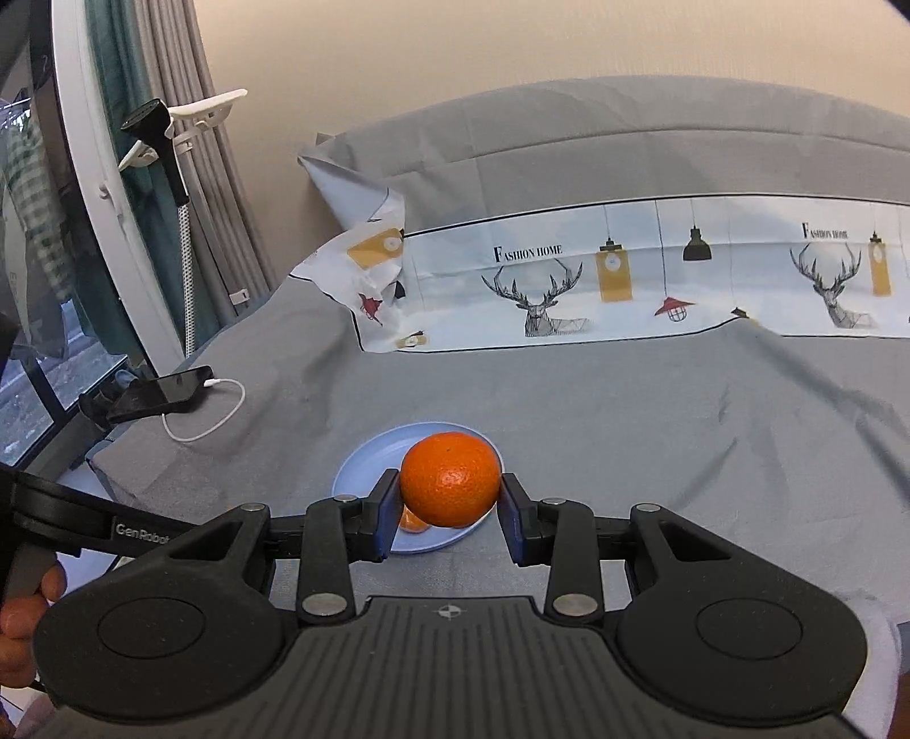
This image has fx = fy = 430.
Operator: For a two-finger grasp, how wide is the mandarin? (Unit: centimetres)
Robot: Somewhere near 3cm.
